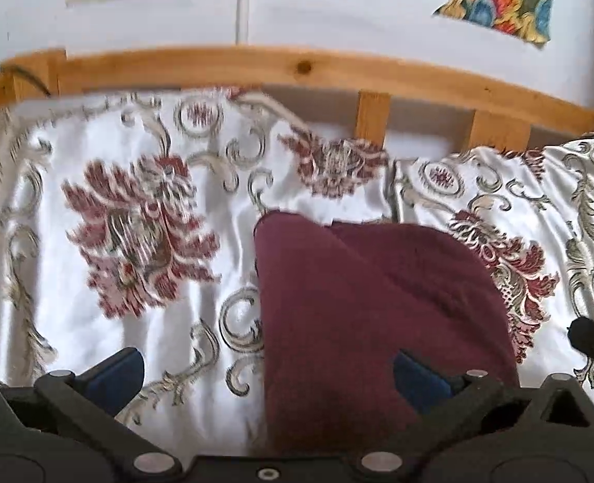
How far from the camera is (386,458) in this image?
60mm

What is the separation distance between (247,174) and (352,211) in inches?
5.31

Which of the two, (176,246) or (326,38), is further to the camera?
(326,38)

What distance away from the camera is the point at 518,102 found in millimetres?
533

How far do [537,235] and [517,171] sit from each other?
13.1 centimetres

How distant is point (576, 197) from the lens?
43.6 centimetres

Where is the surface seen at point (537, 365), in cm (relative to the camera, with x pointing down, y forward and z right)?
(11.7, 31.3, 23.8)

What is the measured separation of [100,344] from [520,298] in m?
0.406

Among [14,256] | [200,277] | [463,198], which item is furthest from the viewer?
[463,198]

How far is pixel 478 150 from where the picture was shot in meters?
0.554

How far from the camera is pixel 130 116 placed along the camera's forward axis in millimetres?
406

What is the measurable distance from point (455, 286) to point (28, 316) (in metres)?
0.339

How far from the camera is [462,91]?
0.530m

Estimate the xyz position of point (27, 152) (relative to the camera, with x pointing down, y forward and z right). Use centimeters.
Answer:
(-9.1, 30.8, -26.3)

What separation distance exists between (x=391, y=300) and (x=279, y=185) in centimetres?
23.6

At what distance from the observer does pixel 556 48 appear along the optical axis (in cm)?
53.8

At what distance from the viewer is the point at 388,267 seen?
1.142 ft

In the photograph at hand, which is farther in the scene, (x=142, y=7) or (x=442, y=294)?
(x=142, y=7)

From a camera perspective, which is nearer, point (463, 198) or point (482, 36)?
point (463, 198)

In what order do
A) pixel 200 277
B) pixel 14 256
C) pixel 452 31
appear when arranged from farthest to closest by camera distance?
pixel 452 31, pixel 200 277, pixel 14 256

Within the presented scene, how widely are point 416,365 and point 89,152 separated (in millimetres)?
362

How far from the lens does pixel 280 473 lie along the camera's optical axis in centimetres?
5.7

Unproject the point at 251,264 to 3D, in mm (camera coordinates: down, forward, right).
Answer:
(23, 386, -45)
